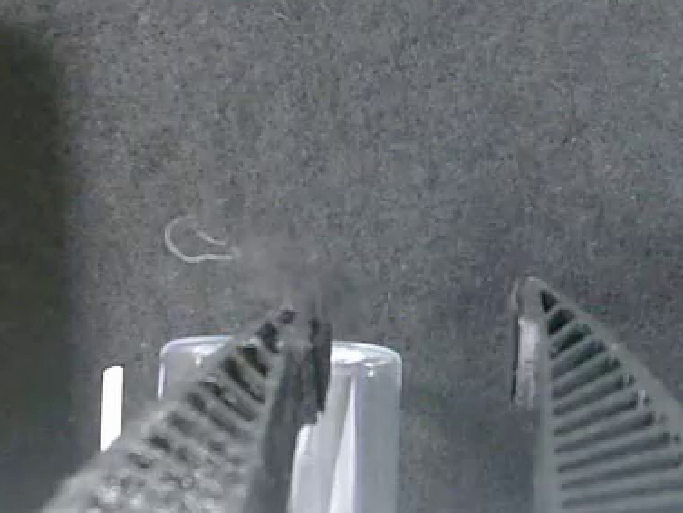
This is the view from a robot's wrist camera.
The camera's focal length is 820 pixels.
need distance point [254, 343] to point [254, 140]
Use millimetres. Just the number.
69
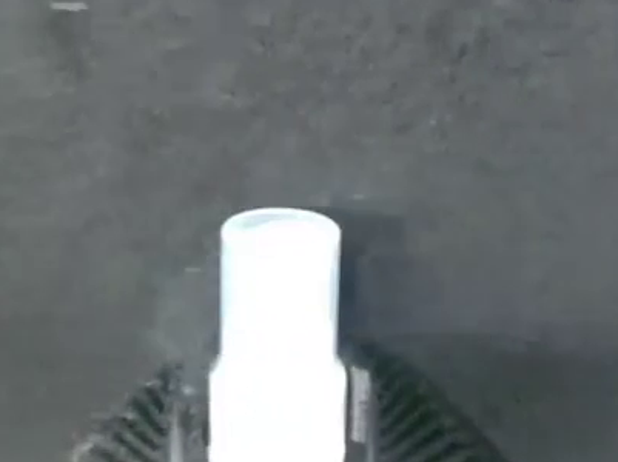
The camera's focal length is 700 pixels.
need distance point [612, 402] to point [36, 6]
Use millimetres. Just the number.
113
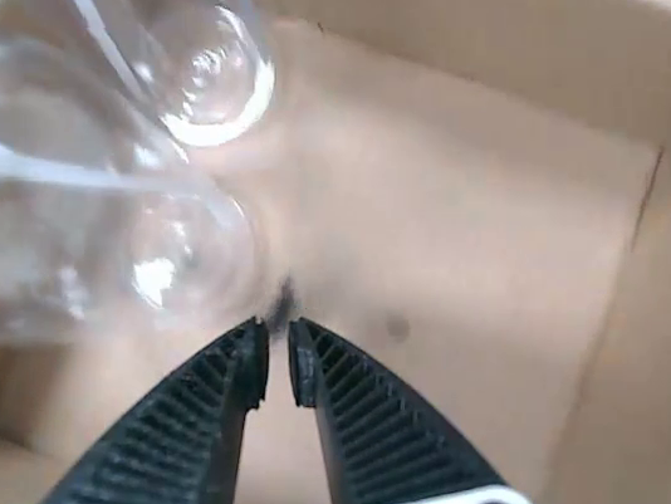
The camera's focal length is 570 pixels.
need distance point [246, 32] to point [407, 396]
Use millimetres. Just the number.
112
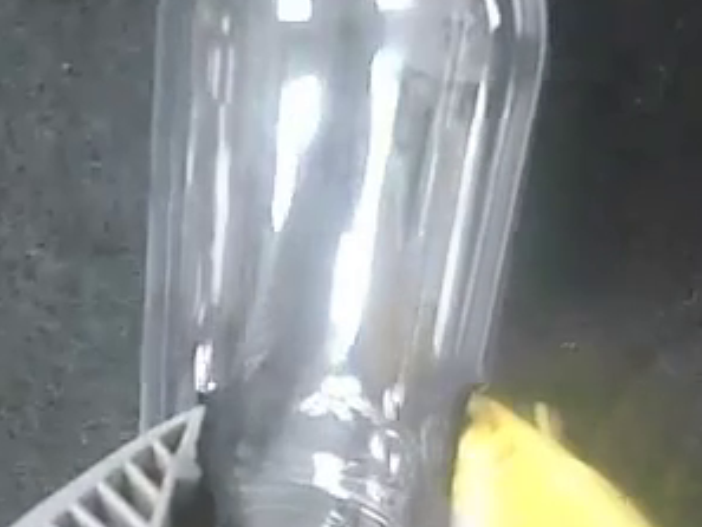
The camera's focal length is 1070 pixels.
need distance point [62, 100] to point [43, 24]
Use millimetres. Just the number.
10
